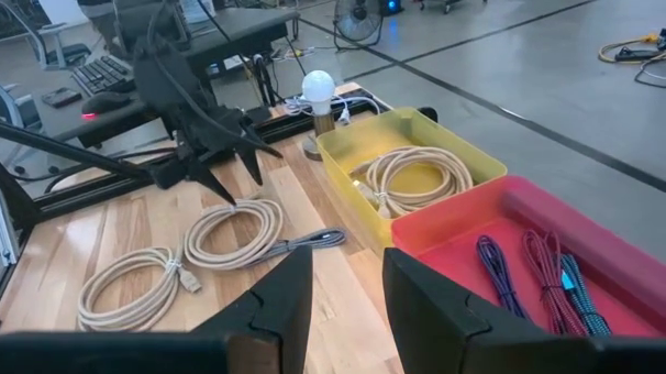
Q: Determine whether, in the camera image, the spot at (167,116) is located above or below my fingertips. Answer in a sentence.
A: The spot at (167,116) appears above the fingertips in the camera image.
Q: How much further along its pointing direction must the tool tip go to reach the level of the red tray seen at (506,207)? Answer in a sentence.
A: The gripper's remaining advance to be level with the red tray seen at (506,207) is 33.9 cm.
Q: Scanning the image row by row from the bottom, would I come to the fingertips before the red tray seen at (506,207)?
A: Yes.
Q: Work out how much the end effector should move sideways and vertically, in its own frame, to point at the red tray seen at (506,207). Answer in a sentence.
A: To line the gripper up with the red tray seen at (506,207) in its own frame, it should move 23.5 cm to the right and 11.6 cm down.
